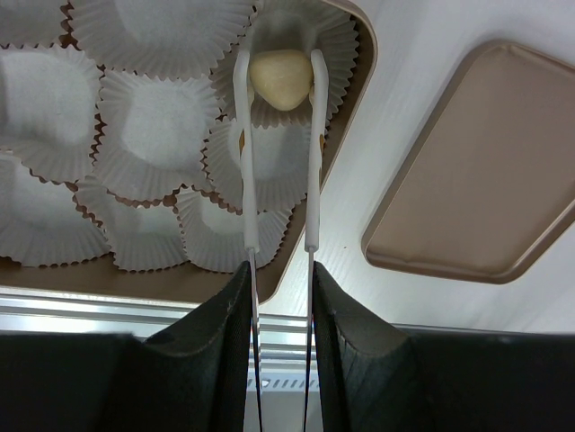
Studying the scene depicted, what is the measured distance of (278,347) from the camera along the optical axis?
367mm

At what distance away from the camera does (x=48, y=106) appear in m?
0.192

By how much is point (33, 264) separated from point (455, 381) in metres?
0.244

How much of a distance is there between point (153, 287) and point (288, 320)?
16.0cm

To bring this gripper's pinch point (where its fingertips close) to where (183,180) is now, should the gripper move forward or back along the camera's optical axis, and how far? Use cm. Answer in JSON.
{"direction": "forward", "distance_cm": 5.9}

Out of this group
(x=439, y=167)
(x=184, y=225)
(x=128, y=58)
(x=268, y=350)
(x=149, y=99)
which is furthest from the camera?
(x=268, y=350)

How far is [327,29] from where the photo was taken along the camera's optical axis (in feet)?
0.587

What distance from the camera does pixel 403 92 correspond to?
0.227 metres

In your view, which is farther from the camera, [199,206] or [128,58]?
[199,206]

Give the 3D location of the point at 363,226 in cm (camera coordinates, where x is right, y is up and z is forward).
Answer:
(6.4, -0.8, 29.0)

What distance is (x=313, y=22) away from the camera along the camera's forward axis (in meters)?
0.180

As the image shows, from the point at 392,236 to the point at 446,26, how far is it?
0.526 feet

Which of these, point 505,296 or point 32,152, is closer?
point 32,152

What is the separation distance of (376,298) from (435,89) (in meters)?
0.204

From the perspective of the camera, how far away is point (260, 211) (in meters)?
0.219

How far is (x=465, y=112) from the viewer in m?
0.240

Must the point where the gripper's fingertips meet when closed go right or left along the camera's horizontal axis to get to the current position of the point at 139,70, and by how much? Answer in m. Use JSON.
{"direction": "left", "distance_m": 0.067}

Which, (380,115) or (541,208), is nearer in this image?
(380,115)

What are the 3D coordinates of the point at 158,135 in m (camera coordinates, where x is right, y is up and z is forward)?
(-0.077, 0.049, 0.213)

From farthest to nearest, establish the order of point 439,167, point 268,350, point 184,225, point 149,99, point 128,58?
point 268,350, point 439,167, point 184,225, point 149,99, point 128,58

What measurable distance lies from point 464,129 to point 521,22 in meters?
0.069

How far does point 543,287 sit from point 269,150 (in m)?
0.364

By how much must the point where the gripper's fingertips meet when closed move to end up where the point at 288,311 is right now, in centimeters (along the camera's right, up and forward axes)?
(0.5, -7.0, 18.8)

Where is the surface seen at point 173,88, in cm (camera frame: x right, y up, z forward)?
(-6.3, 7.2, 19.7)

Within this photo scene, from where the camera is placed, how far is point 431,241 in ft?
1.031

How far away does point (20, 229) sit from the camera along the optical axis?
0.217 m

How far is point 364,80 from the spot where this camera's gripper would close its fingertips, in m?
0.093
